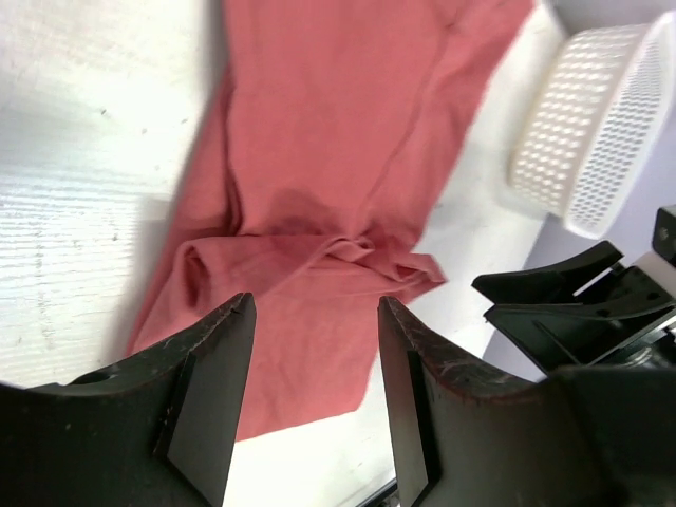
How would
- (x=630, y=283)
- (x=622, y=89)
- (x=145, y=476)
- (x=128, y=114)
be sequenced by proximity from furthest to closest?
(x=622, y=89)
(x=630, y=283)
(x=128, y=114)
(x=145, y=476)

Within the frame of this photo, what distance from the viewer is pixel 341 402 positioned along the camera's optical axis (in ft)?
1.32

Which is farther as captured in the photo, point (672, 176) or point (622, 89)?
point (672, 176)

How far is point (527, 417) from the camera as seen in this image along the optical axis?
42mm

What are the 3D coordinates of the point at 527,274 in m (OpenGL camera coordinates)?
(0.171, -0.014, -0.356)

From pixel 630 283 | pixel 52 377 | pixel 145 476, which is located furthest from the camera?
pixel 630 283

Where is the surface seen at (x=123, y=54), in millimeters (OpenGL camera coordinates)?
(-88, 86, -174)

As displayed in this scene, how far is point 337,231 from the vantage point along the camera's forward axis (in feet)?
1.00

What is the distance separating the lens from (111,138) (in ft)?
0.61

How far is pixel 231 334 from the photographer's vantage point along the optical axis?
0.12 meters

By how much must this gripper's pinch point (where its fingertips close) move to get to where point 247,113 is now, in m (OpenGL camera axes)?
(-0.037, 0.092, -0.066)

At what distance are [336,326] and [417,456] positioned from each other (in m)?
0.28

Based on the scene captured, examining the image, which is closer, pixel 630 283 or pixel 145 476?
pixel 145 476

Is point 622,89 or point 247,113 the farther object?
point 622,89

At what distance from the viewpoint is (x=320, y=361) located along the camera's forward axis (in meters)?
0.36

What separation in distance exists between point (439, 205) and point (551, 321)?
16.3 centimetres

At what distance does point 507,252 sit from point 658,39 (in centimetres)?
31.3

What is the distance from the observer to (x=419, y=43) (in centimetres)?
27.7

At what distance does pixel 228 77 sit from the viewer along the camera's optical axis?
20.3 centimetres

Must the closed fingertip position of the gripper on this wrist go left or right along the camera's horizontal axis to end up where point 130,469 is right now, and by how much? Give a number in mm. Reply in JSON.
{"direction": "left", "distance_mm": 26}

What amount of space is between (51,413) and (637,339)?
0.36 m

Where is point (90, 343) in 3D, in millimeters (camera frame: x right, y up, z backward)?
(-128, -46, -219)

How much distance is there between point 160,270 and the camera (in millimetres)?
224

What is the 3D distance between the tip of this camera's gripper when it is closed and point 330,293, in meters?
0.15

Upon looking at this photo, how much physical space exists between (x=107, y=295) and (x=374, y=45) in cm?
21.0

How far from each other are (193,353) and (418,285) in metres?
0.29

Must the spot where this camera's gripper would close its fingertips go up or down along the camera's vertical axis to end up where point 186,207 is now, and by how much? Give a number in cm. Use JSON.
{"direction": "up", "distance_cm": 4.3}
